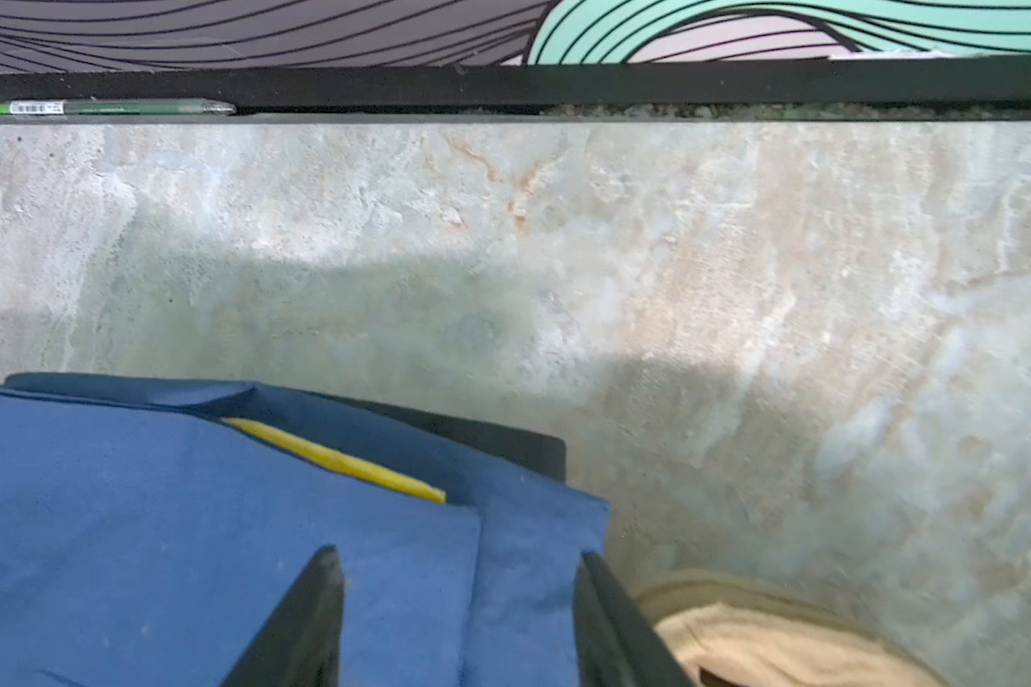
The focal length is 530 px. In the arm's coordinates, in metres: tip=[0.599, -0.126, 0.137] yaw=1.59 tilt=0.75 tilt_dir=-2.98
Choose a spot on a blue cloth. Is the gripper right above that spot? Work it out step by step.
Blue cloth: pixel (72, 549)
Where the gripper would land: (470, 532)
Error right in the image ≈ -0.126 m
Error up in the image ≈ -0.009 m
Image right, in the arm's axes = (cos(yaw), sin(yaw)) = (cos(1.59), sin(1.59)) = (-0.019, 1.000)
Image up, in the arm's axes = (-sin(yaw), cos(yaw)) = (-1.000, -0.019)
Move = error right × image right + error up × image up = -0.126 × (-0.019, 1.000) + (-0.009) × (-1.000, -0.019) = (0.011, -0.126) m
Target = tip + move = (0.599, -0.126) + (0.011, -0.126) = (0.610, -0.252) m
Distance to move = √(0.011² + (-0.126)²) = 0.126 m
Lined up (within 0.02 m)? 0.126 ≥ 0.02, so no
